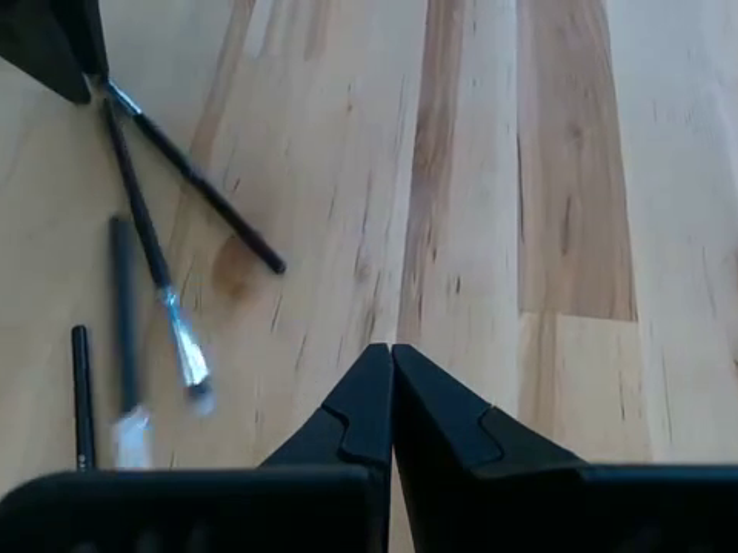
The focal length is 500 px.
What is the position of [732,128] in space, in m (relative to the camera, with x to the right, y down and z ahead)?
(0.157, -0.064, 0.220)

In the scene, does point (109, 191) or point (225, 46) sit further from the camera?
point (225, 46)

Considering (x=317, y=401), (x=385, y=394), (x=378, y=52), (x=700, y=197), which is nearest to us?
(x=385, y=394)

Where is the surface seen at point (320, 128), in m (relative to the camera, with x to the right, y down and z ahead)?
(-0.022, -0.066, 0.222)

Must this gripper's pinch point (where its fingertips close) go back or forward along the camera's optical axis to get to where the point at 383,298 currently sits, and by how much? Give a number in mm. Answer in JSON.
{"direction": "forward", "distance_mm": 81}

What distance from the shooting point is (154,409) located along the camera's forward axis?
0.174 m

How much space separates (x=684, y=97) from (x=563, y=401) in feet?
0.501

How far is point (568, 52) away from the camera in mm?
238

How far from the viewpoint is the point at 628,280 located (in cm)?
19.2

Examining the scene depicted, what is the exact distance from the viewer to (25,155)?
8.56 inches

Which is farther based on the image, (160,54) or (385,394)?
(160,54)

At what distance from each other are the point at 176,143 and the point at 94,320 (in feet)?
0.280

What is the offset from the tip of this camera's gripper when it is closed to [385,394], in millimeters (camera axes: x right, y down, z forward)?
(-4, 0, -30)

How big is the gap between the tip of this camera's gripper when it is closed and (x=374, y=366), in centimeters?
1.9

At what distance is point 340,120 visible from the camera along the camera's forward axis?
0.224 meters

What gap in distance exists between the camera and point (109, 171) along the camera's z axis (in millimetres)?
214

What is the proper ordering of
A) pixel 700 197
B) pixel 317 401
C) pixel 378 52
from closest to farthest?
pixel 317 401
pixel 700 197
pixel 378 52

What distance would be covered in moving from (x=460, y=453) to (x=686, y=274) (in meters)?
0.171

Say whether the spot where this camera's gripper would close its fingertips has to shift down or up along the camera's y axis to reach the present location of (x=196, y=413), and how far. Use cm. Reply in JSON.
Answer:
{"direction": "down", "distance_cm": 3.0}

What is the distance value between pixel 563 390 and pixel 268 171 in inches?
5.70

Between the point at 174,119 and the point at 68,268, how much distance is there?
82 mm

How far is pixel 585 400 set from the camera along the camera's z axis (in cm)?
17.5

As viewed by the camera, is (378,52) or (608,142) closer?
(608,142)

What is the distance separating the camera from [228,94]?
0.230 metres

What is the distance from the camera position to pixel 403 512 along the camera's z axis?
0.161m

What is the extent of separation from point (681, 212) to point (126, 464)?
0.230 metres

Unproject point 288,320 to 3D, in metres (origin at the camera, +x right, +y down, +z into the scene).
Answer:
(-0.030, 0.016, 0.187)
